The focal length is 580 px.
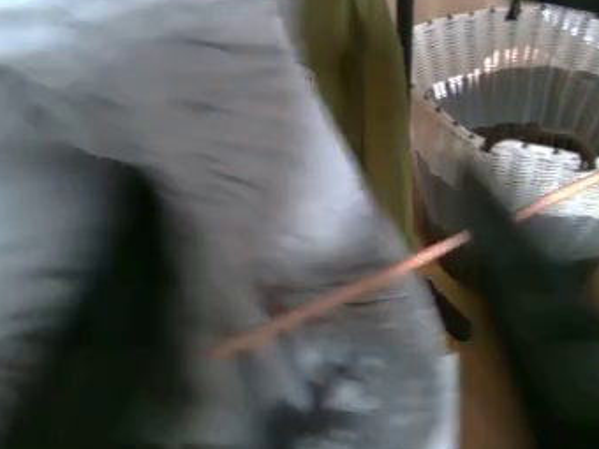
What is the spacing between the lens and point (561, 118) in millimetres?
1087

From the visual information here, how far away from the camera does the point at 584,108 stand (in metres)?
1.046

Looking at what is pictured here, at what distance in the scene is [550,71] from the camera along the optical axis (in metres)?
1.027

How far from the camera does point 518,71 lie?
1.039 m

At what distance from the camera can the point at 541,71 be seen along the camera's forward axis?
103.3 cm
